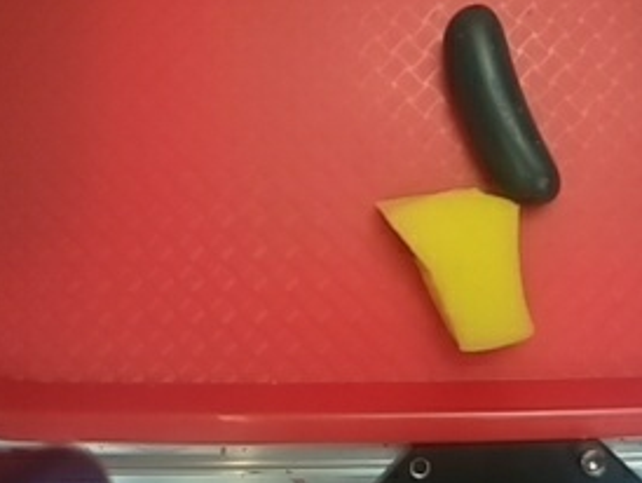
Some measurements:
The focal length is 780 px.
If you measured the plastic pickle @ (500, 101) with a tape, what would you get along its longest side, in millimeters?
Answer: 70
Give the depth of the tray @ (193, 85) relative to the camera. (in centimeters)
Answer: 28.1
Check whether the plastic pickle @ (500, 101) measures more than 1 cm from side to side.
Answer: Yes.
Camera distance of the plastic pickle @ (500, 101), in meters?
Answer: 0.260
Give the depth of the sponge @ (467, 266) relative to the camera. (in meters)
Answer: 0.249
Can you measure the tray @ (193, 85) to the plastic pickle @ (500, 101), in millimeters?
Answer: 112
